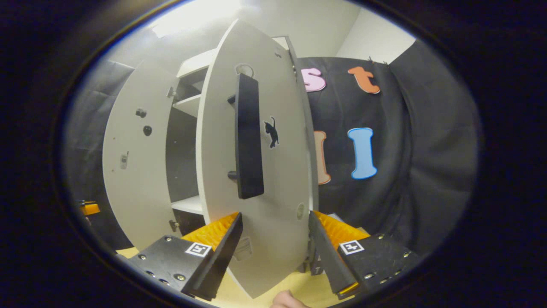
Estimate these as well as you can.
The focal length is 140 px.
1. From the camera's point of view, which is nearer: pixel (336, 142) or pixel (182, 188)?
Pixel (182, 188)
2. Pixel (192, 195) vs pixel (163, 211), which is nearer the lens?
Pixel (163, 211)
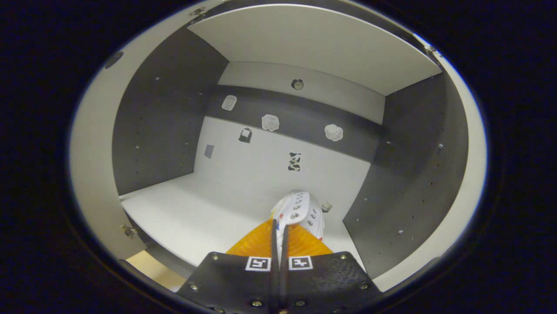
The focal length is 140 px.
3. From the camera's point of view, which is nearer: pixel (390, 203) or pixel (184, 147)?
Pixel (390, 203)
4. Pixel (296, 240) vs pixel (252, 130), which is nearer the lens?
Pixel (296, 240)
